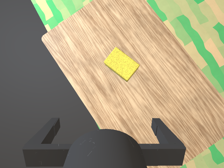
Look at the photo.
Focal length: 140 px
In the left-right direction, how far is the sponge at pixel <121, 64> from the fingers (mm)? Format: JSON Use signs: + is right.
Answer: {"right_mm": 41}
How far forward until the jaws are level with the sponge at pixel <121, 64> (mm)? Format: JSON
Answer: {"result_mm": 262}
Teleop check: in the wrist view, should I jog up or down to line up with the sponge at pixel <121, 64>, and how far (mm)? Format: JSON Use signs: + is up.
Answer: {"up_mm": 19}
